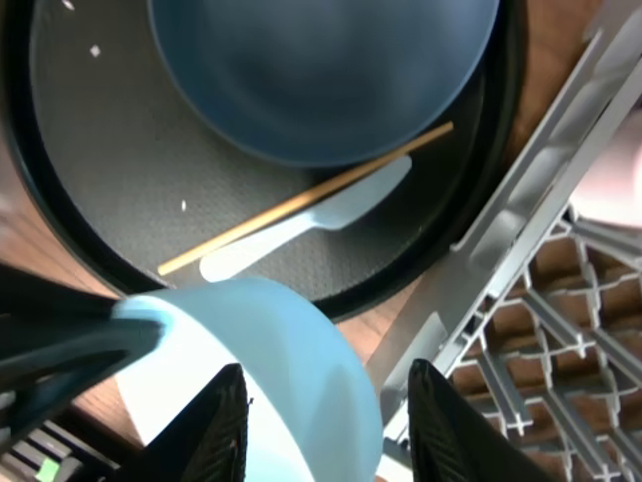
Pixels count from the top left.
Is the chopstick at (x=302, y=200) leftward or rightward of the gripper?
left

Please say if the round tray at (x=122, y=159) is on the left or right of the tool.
left

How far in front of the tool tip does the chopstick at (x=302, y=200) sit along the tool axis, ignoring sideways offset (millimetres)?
approx. 222 millimetres

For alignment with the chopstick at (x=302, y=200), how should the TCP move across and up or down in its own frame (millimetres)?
19 millimetres to the left and 32 millimetres down

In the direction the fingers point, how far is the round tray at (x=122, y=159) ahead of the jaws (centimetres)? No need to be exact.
approx. 25 centimetres

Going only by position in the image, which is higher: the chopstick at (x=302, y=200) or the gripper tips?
the chopstick at (x=302, y=200)

